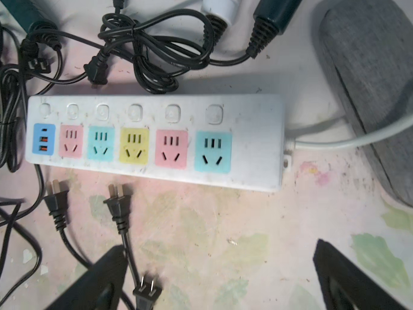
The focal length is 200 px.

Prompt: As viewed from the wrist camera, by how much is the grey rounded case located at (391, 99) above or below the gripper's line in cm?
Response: Up: 4.6 cm

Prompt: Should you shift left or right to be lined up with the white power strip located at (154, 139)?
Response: Left

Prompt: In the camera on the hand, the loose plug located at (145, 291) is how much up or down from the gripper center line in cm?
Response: Down: 15.7 cm

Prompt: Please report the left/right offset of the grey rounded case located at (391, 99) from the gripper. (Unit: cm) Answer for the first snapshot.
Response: Right: 12.4 cm

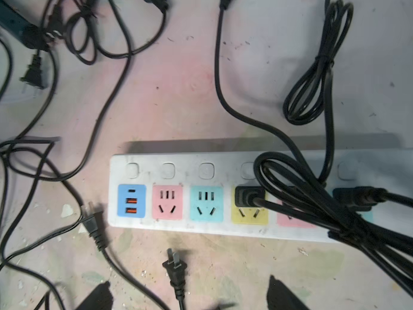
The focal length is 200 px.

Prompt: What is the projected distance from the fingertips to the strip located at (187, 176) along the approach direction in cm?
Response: 12.6 cm

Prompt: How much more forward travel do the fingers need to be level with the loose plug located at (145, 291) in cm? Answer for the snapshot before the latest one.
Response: 6.6 cm

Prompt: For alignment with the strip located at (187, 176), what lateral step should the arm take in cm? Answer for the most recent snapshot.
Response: Right: 0.2 cm

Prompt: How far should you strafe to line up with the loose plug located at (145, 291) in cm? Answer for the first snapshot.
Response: Left: 7.8 cm

